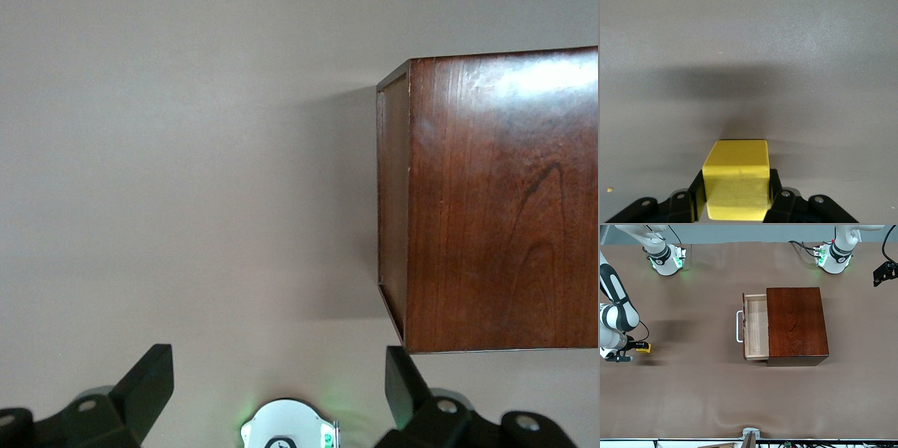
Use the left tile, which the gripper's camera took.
- the box at (x=494, y=195) L-R distance from jaws (centimeters): 22.4 to the right
- forward reach from the fingertips to the box at (x=494, y=195) (centimeters): 24.3
